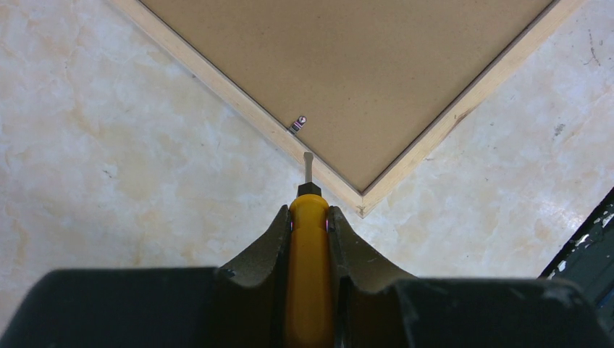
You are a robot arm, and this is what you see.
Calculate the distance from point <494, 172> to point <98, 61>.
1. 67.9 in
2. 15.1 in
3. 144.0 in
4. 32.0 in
2. 15.1 in
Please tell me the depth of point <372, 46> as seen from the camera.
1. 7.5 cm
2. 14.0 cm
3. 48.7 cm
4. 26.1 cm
4. 26.1 cm
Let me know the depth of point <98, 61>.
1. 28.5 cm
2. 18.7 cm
1. 28.5 cm
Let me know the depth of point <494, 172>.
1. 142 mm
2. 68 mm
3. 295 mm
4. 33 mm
3. 295 mm
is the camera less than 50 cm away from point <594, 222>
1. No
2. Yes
2. Yes
